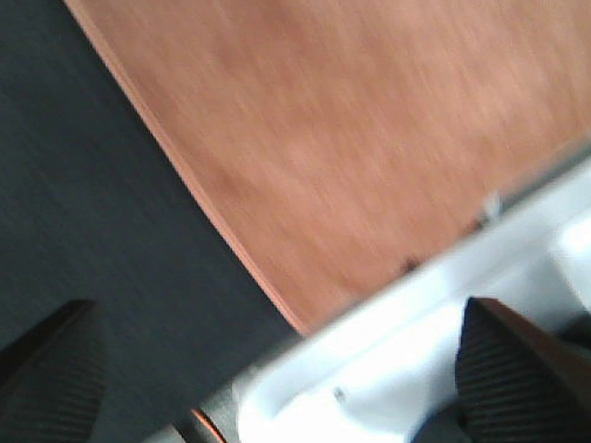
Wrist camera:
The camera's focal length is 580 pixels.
Say the depth of the point at (31, 315). Give it in cm. Tell me briefly.
Approximately 24.2 centimeters.
Say the depth of the point at (34, 418). Give it in cm. Tell me briefly.
Approximately 9.0 centimeters.
Say the depth of the point at (46, 267). Give it in cm. Tell me briefly.
Approximately 23.7 centimeters.
Say the depth of the point at (52, 14). Give it in cm. Tell me briefly.
Approximately 20.9 centimeters.
Say the depth of the point at (85, 307). Give it in cm. Tell me briefly.
Approximately 11.0 centimeters.
